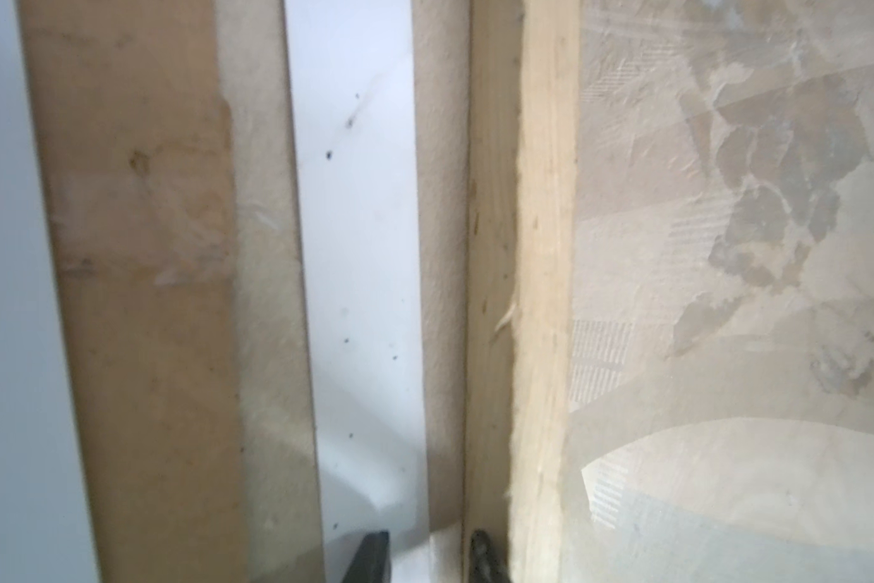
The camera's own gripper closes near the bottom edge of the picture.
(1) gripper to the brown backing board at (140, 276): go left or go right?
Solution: left
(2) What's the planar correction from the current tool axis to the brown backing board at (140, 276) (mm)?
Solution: 49 millimetres to the left / 60 millimetres up
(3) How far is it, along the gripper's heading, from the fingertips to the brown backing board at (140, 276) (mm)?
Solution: approximately 8 millimetres
